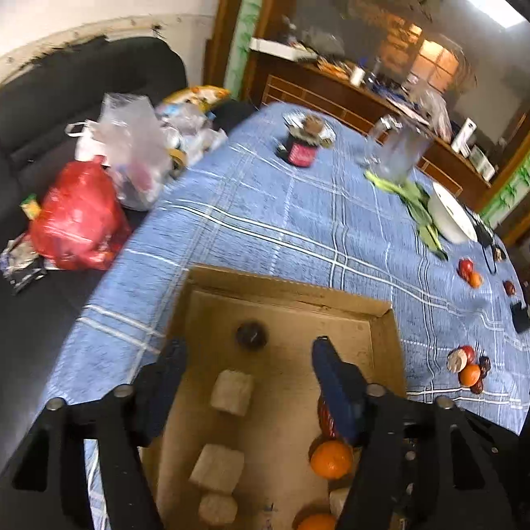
how wide the small dark round fruit @ (251,337) is? (Unit: cm)
Answer: Just about 2.7 centimetres.
Give me the range from the camera to the small dark round fruit @ (251,337). (Unit: cm)
Answer: About 20.9 centimetres from the camera.
Give an estimate of the distance between the cardboard box @ (276,433) and the small dark round fruit @ (251,337). (Unit: cm)
Answer: Somewhere around 8.5 centimetres.
Which is closer to the camera if you compare the cardboard box @ (276,433) and the orange @ (331,460)?
Answer: Pretty sure it's the orange.
How far is the tan cube @ (233,387) from me, looking through this camera? (Unit: cm)
Answer: Depth: 16.4 centimetres.
Let me check the distance from the orange @ (331,460) to the tan cube @ (233,387). (Unit: cm)
Answer: approx 9.7 centimetres
